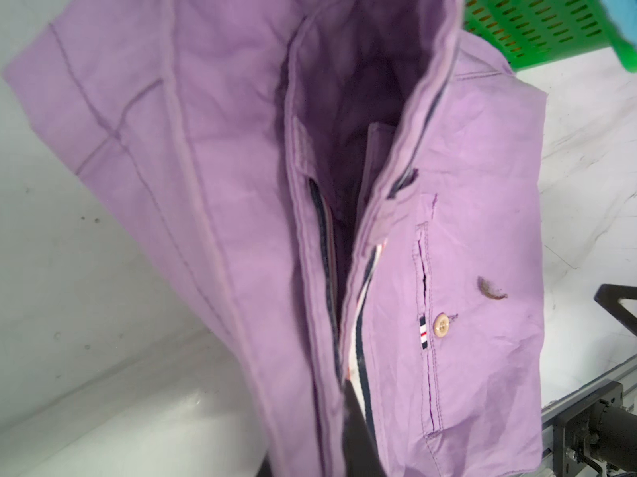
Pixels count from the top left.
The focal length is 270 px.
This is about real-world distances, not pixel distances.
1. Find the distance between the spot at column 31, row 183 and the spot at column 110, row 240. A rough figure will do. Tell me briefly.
~31 mm
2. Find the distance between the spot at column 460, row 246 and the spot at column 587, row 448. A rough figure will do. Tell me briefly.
~377 mm
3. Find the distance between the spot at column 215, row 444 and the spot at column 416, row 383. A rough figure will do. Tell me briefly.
~114 mm
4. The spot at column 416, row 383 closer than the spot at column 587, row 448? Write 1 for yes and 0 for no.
1
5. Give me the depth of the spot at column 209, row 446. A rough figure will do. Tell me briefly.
Maybe 131 mm.
